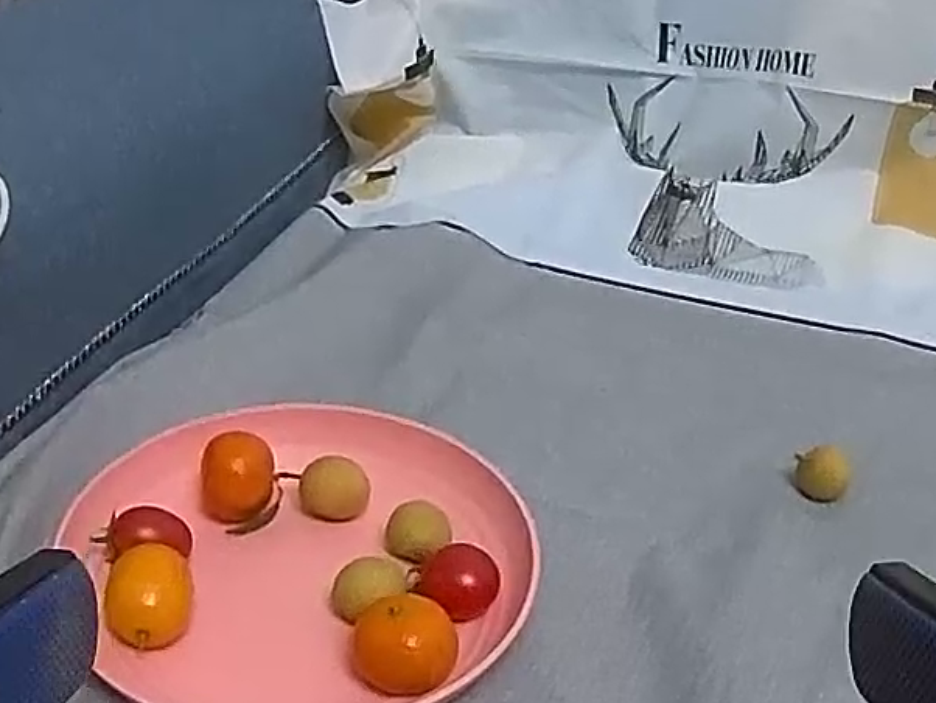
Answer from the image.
Q1. Can I get the width of the small orange seen at (405, 644) (centimetres)? Tell me briefly.
A1. Somewhere near 3.9 centimetres.

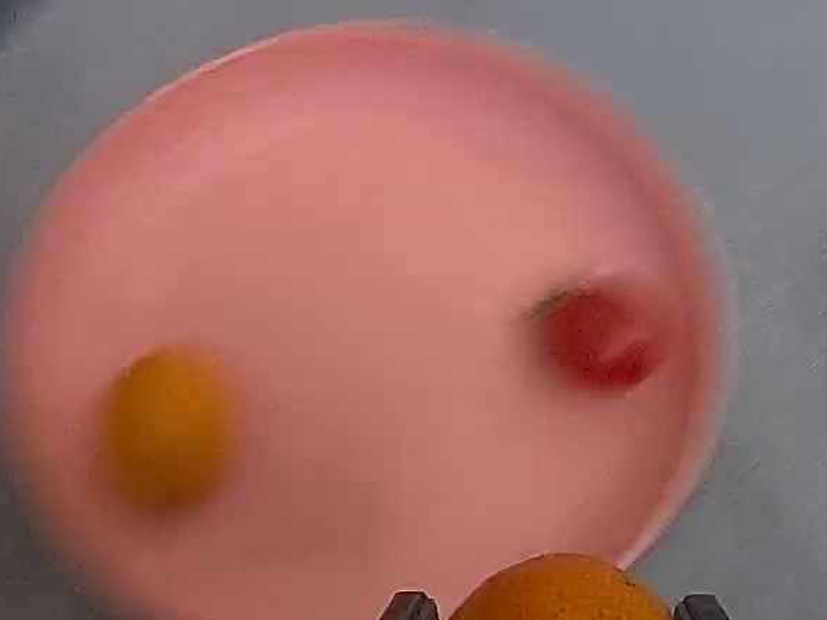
Q2. Can I get the width of the red tomato seen at (601, 331) (centimetres)? Tell me briefly.
A2. Somewhere near 3.3 centimetres.

